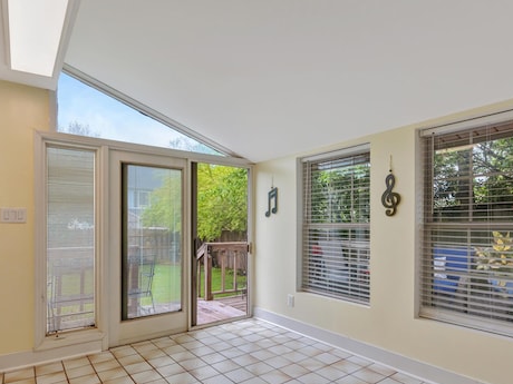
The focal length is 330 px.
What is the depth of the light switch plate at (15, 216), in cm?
269.9
